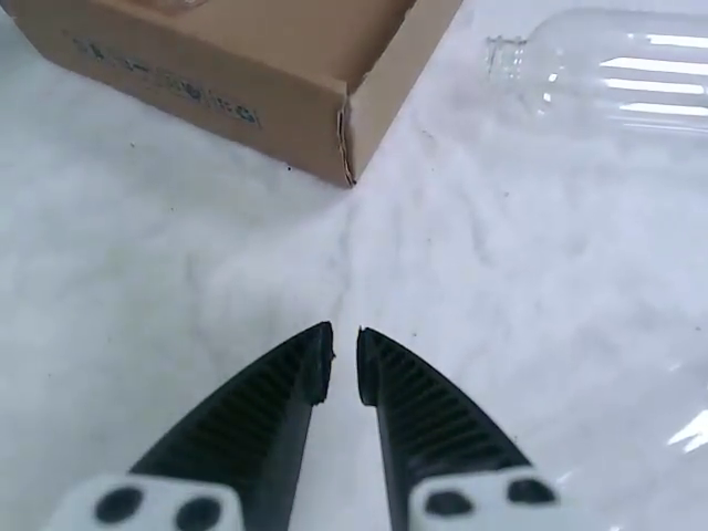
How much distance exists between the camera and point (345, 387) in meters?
0.17

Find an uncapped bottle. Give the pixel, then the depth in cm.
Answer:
(620, 66), 22.3 cm

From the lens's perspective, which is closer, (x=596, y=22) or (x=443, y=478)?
(x=443, y=478)

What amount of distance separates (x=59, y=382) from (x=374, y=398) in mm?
116

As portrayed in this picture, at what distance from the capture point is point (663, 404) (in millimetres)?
167

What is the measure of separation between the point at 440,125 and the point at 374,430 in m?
0.13

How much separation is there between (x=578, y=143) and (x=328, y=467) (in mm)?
160

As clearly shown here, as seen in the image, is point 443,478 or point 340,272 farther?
point 340,272

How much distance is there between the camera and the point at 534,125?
8.31 inches

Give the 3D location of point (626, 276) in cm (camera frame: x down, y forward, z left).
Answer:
(0.4, 18.6, -9.7)

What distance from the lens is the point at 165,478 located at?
0.256 ft

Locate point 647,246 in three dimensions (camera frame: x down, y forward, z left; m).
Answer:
(-0.008, 0.191, -0.108)

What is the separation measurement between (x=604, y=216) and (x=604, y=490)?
0.10m

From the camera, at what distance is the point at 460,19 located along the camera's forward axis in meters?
0.23

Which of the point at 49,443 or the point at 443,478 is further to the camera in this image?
the point at 49,443

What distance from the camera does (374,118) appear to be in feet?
0.60

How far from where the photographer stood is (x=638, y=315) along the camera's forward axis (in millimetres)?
179

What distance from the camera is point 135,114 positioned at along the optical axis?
0.21 m
